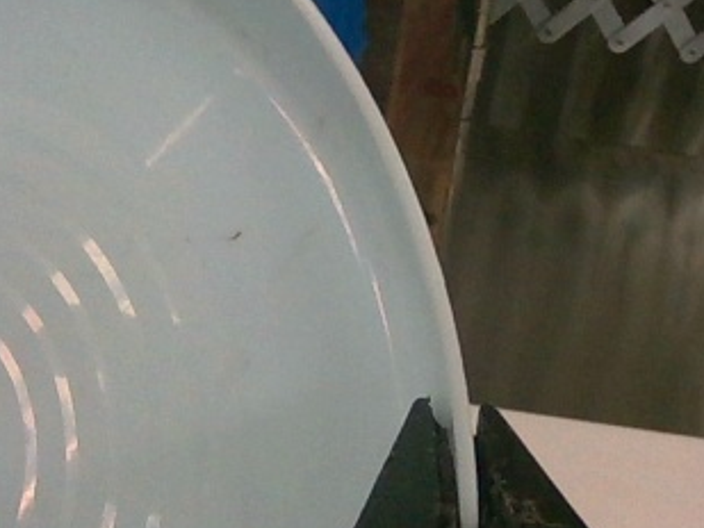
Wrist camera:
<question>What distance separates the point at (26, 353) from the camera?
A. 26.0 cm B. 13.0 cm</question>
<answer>B</answer>
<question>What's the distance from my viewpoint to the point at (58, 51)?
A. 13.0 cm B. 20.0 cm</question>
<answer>A</answer>
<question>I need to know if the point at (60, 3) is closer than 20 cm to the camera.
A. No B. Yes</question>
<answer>B</answer>
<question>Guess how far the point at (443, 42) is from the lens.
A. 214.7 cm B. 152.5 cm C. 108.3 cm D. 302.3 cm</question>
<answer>C</answer>
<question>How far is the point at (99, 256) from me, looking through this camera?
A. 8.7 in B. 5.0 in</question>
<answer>B</answer>
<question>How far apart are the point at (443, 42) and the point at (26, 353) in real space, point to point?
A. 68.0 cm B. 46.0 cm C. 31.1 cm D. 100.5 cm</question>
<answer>D</answer>
